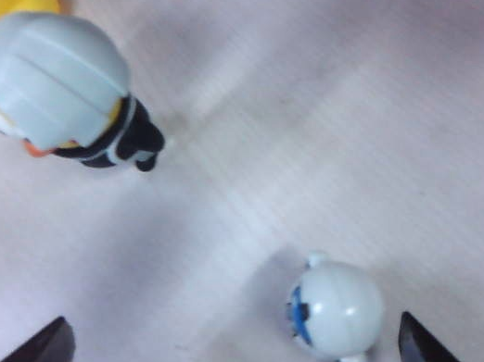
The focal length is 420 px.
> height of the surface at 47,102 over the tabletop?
Roughly 5.5 centimetres
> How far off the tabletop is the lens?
Roughly 12.9 centimetres
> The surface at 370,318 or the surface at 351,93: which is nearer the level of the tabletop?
The surface at 351,93
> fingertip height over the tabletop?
Roughly 3.0 centimetres
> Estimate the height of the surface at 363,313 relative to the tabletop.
Roughly 3.1 centimetres
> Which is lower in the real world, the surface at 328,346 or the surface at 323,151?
The surface at 323,151
